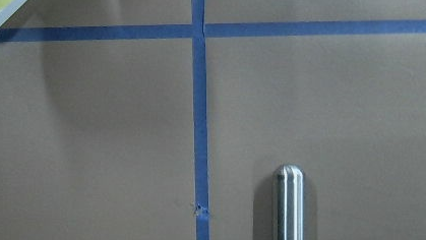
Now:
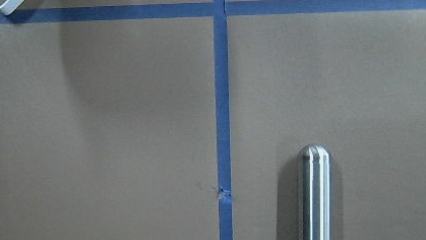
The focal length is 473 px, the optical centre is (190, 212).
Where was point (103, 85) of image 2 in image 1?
[83, 104]
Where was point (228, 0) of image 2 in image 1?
[207, 22]
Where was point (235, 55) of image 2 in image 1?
[213, 76]
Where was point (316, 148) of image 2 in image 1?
[291, 168]
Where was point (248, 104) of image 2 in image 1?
[226, 123]
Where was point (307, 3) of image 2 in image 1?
[284, 26]
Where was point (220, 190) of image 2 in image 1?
[197, 207]
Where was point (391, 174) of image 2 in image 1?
[365, 193]
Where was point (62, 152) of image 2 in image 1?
[43, 168]
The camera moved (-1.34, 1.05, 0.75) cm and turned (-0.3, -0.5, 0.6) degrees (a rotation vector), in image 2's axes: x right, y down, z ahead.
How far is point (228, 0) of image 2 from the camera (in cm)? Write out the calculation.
In image 1: (207, 22)
Lens distortion: small
Corrected for the turn = (207, 22) rotated by (0.3, 0.5, -0.6) degrees = (209, 19)
Disparity in x = 209 − 228 = -19 px
Pixels from centre = 209 − 190 = 19 px
Depth = (focal length × move right − pixels from centre × move ahead) / disparity = (473 × (-1.34) − 19 × 0.75) / (-19) = (-633.82 − 14.25) / (-19) = -648.07 / (-19) = 34.1 cm
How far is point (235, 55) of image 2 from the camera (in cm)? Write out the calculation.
In image 1: (213, 76)
Lens distortion: small
Corrected for the turn = (213, 76) rotated by (0.3, 0.5, -0.6) degrees = (216, 73)
Disparity in x = 216 − 235 = -19 px
Pixels from centre = 216 − 190 = 26 px
Depth = (focal length × move right − pixels from centre × move ahead) / disparity = (473 × (-1.34) − 26 × 0.75) / (-19) = (-633.82 − 19.5) / (-19) = -653.32 / (-19) = 34.4 cm
